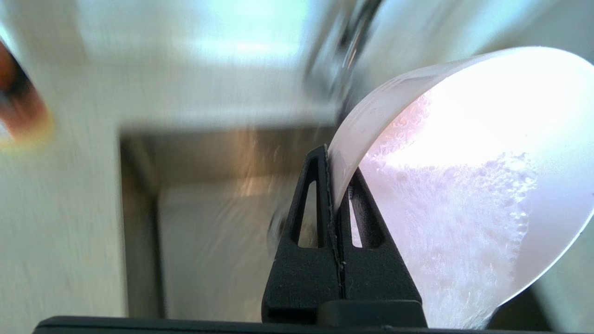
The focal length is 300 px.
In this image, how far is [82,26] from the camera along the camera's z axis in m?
0.34

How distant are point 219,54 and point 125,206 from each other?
236mm

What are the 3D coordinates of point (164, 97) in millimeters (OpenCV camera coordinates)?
(-159, -89, 360)

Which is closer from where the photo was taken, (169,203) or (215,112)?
(215,112)

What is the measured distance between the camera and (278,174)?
57.1cm

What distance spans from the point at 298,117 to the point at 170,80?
6.76 inches

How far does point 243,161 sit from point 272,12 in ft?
0.74

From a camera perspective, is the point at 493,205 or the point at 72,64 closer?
the point at 493,205

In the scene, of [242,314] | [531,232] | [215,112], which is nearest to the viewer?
[531,232]

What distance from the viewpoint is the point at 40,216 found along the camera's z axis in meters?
0.26

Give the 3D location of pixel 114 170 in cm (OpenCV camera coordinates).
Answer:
(-18.3, -0.1, 30.0)

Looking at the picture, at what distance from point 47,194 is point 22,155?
47mm

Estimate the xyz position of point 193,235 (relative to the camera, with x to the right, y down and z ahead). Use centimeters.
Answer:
(-17.7, 11.0, 51.6)

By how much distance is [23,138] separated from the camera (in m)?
0.28

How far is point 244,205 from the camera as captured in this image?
56.4 cm

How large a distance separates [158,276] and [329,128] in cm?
34.9

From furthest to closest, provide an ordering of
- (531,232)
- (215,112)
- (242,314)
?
(242,314) → (215,112) → (531,232)

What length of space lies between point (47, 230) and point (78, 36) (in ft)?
0.74

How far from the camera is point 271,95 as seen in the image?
1.360ft

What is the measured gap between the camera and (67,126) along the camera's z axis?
30.5 centimetres

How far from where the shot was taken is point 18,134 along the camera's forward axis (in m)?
0.27

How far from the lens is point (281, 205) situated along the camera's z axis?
0.58m

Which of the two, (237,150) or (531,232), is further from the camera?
(237,150)
